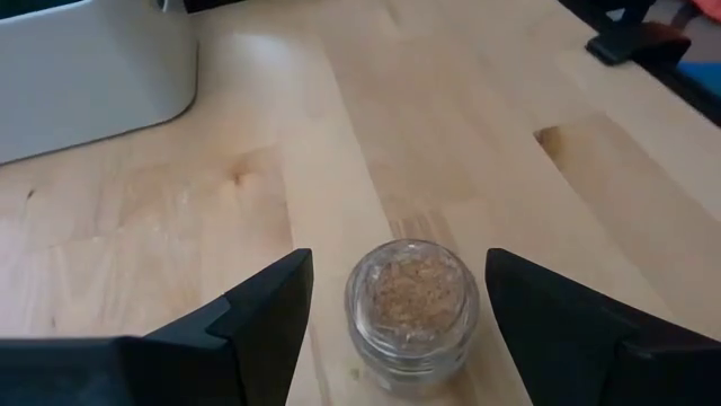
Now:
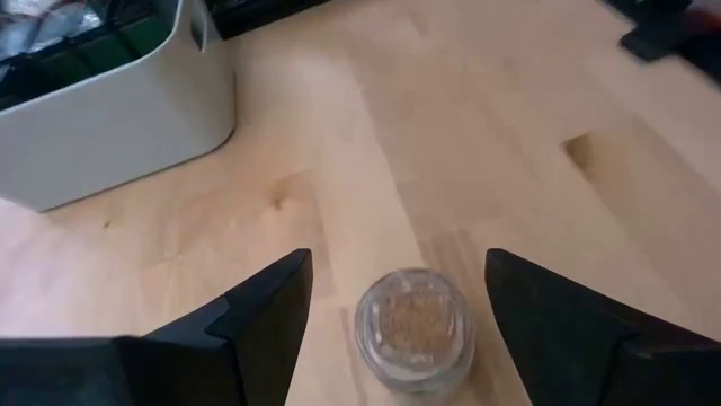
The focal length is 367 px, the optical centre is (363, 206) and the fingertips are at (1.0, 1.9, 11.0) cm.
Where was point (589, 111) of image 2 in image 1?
[559, 105]
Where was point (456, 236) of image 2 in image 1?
[428, 216]
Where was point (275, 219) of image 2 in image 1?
[233, 194]
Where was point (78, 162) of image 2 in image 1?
out of view
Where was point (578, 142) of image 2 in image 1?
[550, 133]
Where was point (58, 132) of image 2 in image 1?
out of view
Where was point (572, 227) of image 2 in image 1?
[544, 212]
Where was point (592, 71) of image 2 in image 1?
[560, 69]
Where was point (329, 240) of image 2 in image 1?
[292, 217]
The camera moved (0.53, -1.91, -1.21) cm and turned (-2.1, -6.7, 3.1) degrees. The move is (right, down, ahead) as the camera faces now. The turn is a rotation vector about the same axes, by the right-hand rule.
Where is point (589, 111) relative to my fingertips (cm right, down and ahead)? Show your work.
In image 1: (559, 105)
Lens distortion: small
With the camera's turn undone = (559, 105) rotated by (2.1, 6.7, -3.1) degrees = (614, 70)
Parallax in y = 70 - 111 = -41 px
Pixels from centre = 70 - 206 = -136 px
Depth = (focal length · move down - pixels from centre · move ahead) / parallax = (367 · (-1.91) - (-136) · (-1.21)) / (-41) = (-700.97 - 164.56) / (-41) = -865.53 / (-41) = 21.1 cm
Right of the camera ≈ 13.2 cm
Down from the camera ≈ -5.6 cm
From the fingertips = (right, down, depth) - fingertips = (13.2, -5.6, 21.1) - (1.0, 1.9, 11.0) = (12.2, -7.5, 10.1) cm
Is that point where the fingertips would close? no
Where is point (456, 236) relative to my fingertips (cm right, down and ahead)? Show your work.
In image 1: (428, 216)
Lens distortion: small
With the camera's turn undone = (428, 216) rotated by (2.1, 6.7, -3.1) degrees = (473, 198)
Parallax in y = 198 - 236 = -38 px
Pixels from centre = 198 - 206 = -8 px
Depth = (focal length · move down - pixels from centre · move ahead) / parallax = (367 · (-1.91) - (-8) · (-1.21)) / (-38) = (-700.97 - 9.68) / (-38) = -710.65 / (-38) = 18.7 cm
Right of the camera = (x - centre x) · depth / focal length = (456 - 363) · 18.7 / 367 = 4.7 cm
Down from the camera = (y - centre y) · depth / focal length = (236 - 206) · 18.7 / 367 = 1.5 cm
From the fingertips = (right, down, depth) - fingertips = (4.7, 1.5, 18.7) - (1.0, 1.9, 11.0) = (3.7, -0.4, 7.7) cm
Is that point where the fingertips would close? no
